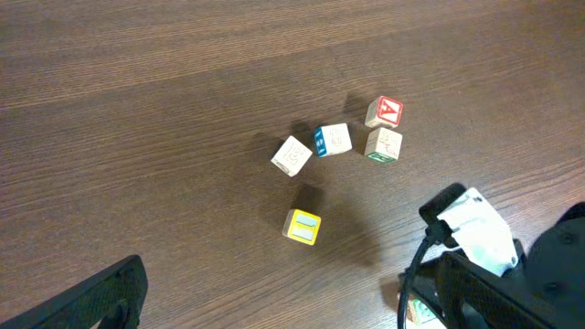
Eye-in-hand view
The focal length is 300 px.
the red-and-white cube at (385, 111) depth (from camera) = 14 in
measured depth of point (53, 173) = 11 in
the yellow-faced cube at (303, 226) range from camera = 12 in
estimated depth of point (32, 94) = 12 in
camera-to-point (106, 146) distance = 12 in
distance camera to point (92, 248) = 11 in
point (303, 300) camera range = 13 in
lens-to-point (348, 143) distance = 13 in
